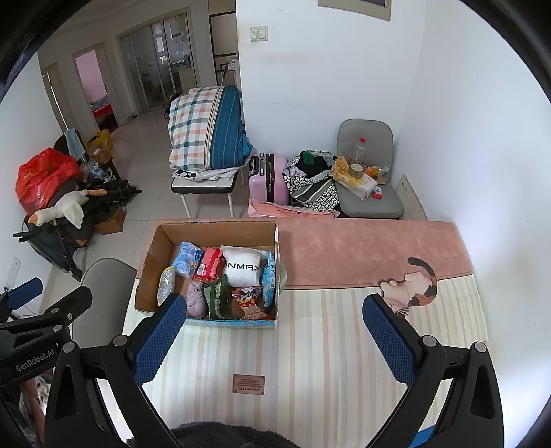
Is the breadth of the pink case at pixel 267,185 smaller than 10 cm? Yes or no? no
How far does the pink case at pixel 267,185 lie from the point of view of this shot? approximately 114.0 cm
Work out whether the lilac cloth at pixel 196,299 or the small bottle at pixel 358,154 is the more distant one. the small bottle
